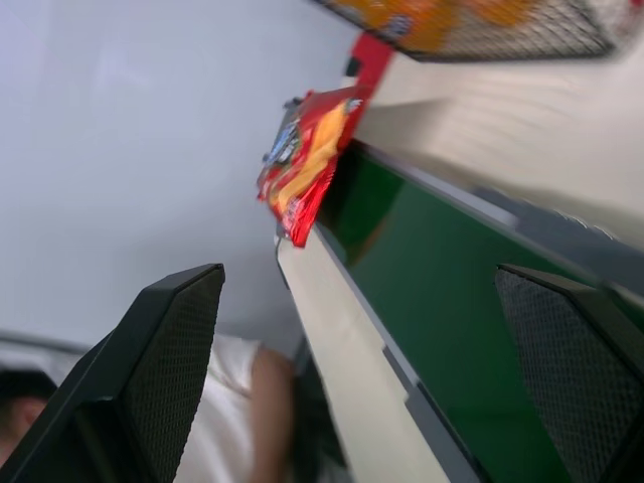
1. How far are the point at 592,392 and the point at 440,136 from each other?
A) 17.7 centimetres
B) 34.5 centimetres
B
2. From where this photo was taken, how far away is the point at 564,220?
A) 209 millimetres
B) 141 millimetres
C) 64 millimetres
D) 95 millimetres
B
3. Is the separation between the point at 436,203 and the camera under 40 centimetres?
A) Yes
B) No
A
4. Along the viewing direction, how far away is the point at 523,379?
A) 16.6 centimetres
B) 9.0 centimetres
B
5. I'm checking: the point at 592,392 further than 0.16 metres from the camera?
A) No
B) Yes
A
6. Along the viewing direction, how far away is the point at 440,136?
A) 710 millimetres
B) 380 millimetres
B
